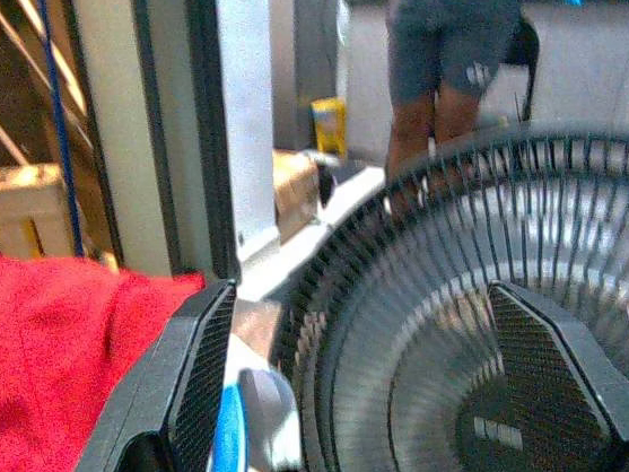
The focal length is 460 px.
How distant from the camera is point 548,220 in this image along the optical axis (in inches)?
9.81

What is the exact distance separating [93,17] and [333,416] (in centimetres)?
100.1

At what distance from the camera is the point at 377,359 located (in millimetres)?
295

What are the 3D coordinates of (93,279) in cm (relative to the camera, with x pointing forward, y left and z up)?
(28.4, 13.7, -2.7)

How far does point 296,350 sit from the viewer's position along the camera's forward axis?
0.309 m

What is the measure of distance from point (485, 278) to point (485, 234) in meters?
0.026

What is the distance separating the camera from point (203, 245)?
1.150 m

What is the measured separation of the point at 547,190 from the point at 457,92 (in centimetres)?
95.6

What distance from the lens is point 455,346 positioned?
0.267 meters

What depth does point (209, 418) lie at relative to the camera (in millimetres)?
89

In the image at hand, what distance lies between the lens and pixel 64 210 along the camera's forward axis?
3.929 ft

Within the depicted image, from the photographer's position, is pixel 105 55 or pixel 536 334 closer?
pixel 536 334

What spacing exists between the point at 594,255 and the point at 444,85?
1.001 metres

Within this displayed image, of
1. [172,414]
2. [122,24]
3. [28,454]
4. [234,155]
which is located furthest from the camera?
[234,155]

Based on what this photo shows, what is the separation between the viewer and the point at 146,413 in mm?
69

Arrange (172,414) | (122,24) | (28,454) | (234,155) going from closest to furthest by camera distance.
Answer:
(172,414)
(28,454)
(122,24)
(234,155)

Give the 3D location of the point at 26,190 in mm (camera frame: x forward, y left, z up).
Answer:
(1124, 706, 112)

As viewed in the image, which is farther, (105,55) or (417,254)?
(105,55)

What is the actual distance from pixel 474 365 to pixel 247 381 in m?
0.127

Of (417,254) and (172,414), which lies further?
(417,254)

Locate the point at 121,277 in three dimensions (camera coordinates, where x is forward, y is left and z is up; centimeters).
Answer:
(28.8, 12.1, -2.6)

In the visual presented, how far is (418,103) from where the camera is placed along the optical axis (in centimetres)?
117.8

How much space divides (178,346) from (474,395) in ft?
0.715
